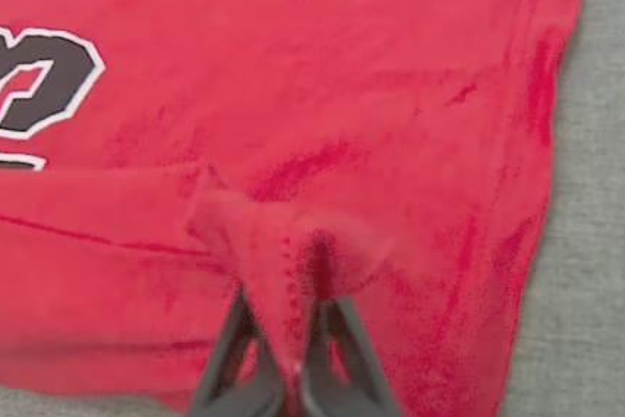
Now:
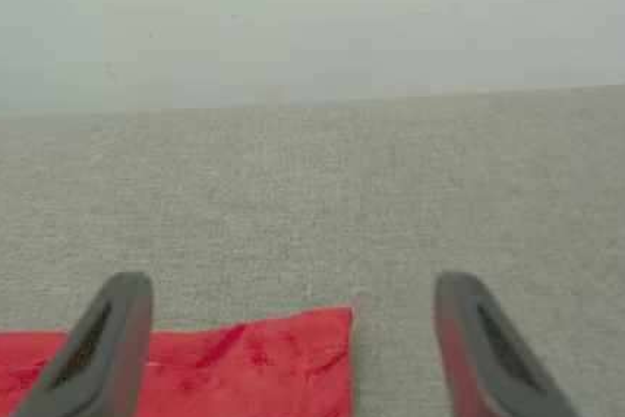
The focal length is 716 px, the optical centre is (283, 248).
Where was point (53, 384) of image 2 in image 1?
on the gripper
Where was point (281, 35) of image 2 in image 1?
out of view
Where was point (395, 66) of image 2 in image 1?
out of view
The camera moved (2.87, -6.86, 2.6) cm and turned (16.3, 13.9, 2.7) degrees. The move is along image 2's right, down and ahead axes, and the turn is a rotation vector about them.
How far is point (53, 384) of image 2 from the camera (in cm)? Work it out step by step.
Match in image 1: it moves with the camera, so can't triangulate
Estimated depth ≈ 8.6 cm
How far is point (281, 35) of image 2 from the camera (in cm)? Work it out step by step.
Match in image 1: out of view, so can't triangulate
Estimated depth ≈ 54.4 cm
